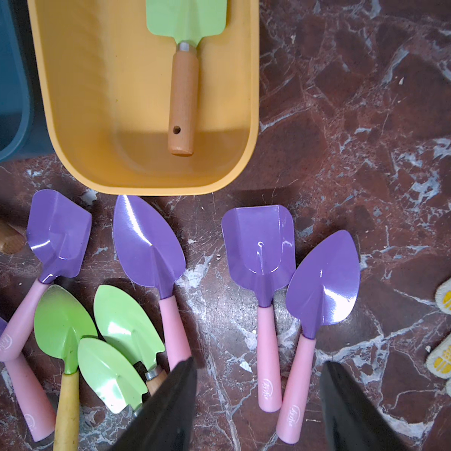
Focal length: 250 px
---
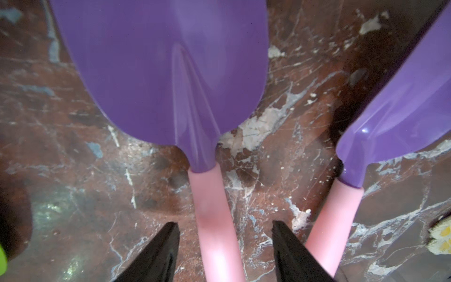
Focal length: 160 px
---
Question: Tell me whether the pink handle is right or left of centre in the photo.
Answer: Right

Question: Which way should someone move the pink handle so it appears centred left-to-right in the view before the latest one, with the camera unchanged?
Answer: Right

